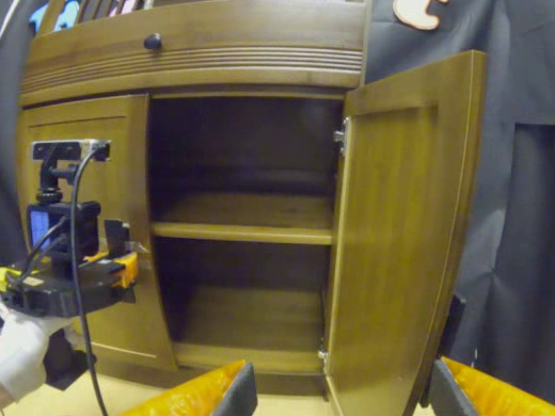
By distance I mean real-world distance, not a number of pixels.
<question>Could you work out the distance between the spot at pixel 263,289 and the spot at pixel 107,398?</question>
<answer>The straight-line distance between the spot at pixel 263,289 and the spot at pixel 107,398 is 50 centimetres.</answer>
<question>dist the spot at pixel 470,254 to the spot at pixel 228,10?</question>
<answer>As the crow flies, the spot at pixel 470,254 to the spot at pixel 228,10 is 109 centimetres.</answer>
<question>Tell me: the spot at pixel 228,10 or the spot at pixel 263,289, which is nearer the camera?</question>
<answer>Depth-wise, of the spot at pixel 228,10 and the spot at pixel 263,289, the nearer is the spot at pixel 228,10.</answer>
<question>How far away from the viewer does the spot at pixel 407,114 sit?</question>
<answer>The spot at pixel 407,114 is at a depth of 24 centimetres.</answer>
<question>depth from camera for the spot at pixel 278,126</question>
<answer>The range from the camera to the spot at pixel 278,126 is 78 centimetres.</answer>
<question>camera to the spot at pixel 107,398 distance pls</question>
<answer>From where the picture was taken, the spot at pixel 107,398 is about 54 centimetres away.</answer>
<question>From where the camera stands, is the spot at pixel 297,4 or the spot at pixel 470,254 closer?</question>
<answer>In the comparison between the spot at pixel 297,4 and the spot at pixel 470,254, the closer to the camera is the spot at pixel 297,4.</answer>
